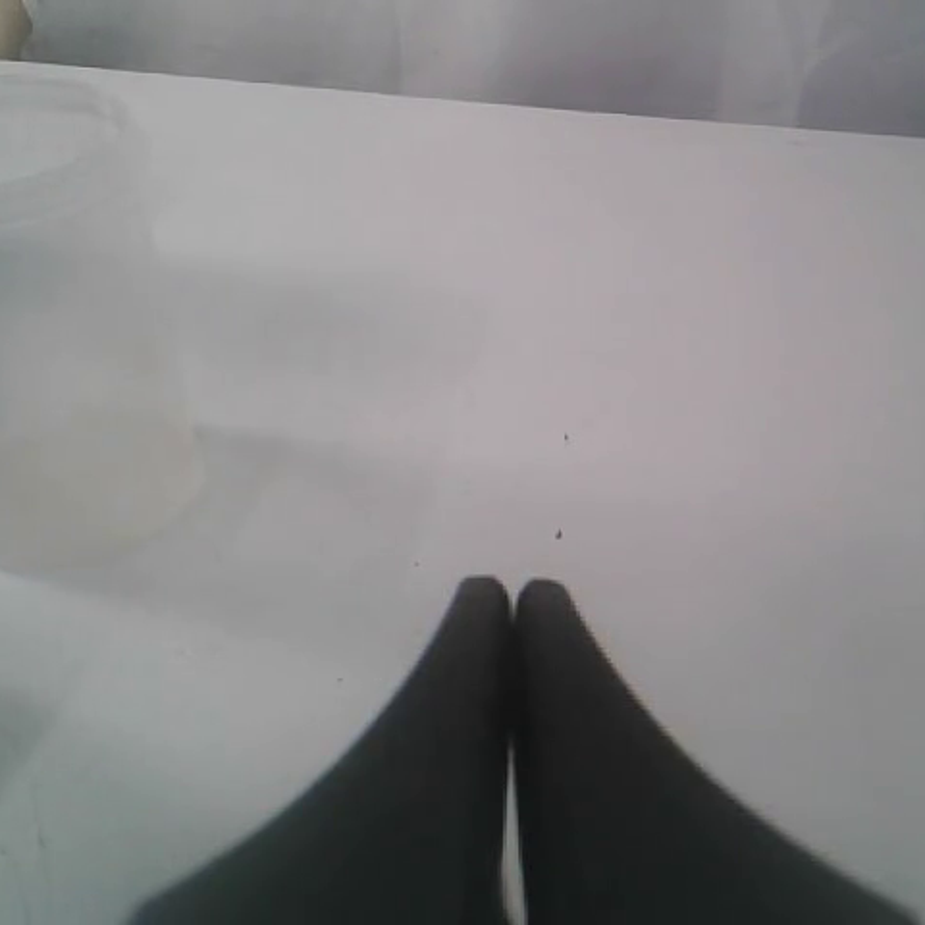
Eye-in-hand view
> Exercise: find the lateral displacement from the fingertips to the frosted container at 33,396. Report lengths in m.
Left: 0.134 meters
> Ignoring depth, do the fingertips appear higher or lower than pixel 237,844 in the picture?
Higher
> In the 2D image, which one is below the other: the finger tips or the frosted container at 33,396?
The finger tips
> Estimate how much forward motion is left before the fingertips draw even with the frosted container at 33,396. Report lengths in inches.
Approx. 6.4 inches
